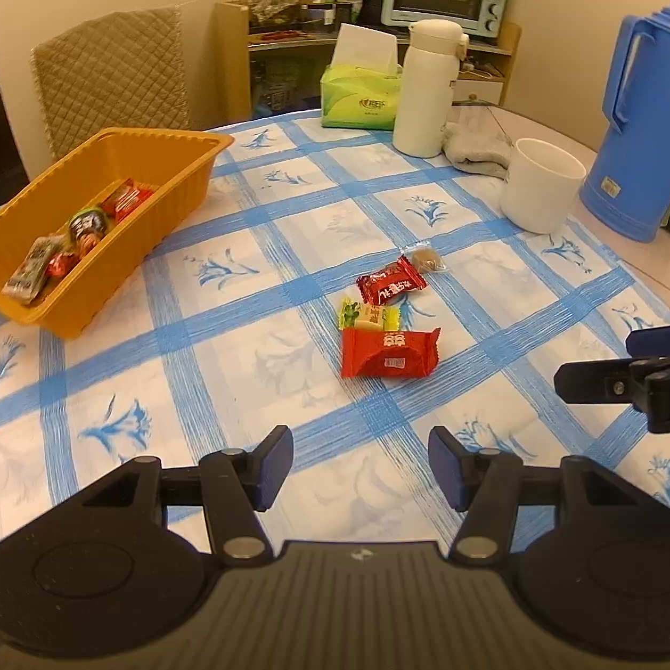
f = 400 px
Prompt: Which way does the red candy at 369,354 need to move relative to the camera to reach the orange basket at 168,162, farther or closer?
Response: farther

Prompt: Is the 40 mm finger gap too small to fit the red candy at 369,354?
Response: no

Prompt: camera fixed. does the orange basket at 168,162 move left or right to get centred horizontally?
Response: right

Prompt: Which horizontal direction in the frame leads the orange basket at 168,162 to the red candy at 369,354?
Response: right

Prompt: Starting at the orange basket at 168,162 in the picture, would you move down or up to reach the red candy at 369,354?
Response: down

